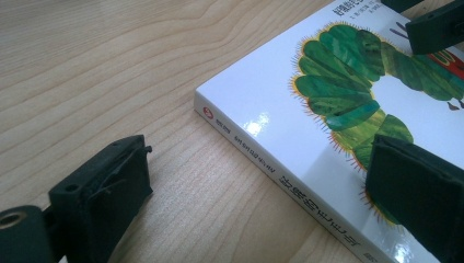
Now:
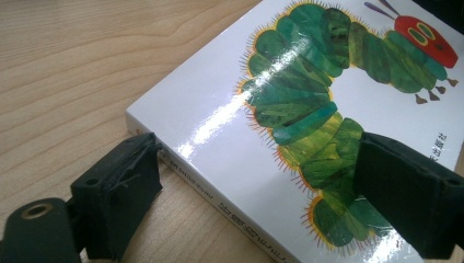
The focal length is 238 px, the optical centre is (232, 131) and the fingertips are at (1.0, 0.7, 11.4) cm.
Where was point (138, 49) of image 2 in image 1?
[173, 33]
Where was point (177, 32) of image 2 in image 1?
[207, 13]
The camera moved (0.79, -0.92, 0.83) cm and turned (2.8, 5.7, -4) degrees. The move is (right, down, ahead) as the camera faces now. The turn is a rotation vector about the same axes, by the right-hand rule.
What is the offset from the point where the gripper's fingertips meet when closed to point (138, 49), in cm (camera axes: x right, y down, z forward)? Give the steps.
Match in image 1: (173, 33)
Lens distortion: small
With the camera's turn undone = (173, 33) rotated by (-2.8, -5.7, 4) degrees = (155, 39)
Disparity in x = 155 − 138 = 17 px
Pixels from centre = 155 − 232 = -77 px
Depth = (focal length × move right − pixels from centre × move ahead) / disparity = (238 × 0.79 − (-77) × 0.83) / 17 = (188.02 − (-63.91)) / 17 = 251.93 / 17 = 14.8 cm
Right of the camera = (x − centre x) × depth / focal length = (138 − 232) × 14.8 / 238 = -5.8 cm
Down from the camera = (y − centre y) × depth / focal length = (49 − 131) × 14.8 / 238 = -5.1 cm
From the fingertips = (right, down, depth) − fingertips = (-5.8, -5.1, 14.8) − (1.0, 0.7, 11.4) = (-6.8, -5.8, 3.4) cm
Between the fingers? no
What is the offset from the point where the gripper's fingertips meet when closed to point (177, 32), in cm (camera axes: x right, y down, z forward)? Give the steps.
Match in image 1: (207, 13)
Lens distortion: small
With the camera's turn undone = (207, 13) rotated by (-2.8, -5.7, 4) degrees = (191, 23)
Disparity in x = 191 − 177 = 14 px
Pixels from centre = 191 − 232 = -41 px
Depth = (focal length × move right − pixels from centre × move ahead) / disparity = (238 × 0.79 − (-41) × 0.83) / 14 = (188.02 − (-34.03)) / 14 = 222.05 / 14 = 15.9 cm
Right of the camera = (x − centre x) × depth / focal length = (177 − 232) × 15.9 / 238 = -3.7 cm
Down from the camera = (y − centre y) × depth / focal length = (32 − 131) × 15.9 / 238 = -6.6 cm
From the fingertips = (right, down, depth) − fingertips = (-3.7, -6.6, 15.9) − (1.0, 0.7, 11.4) = (-4.7, -7.3, 4.5) cm
Between the fingers? no
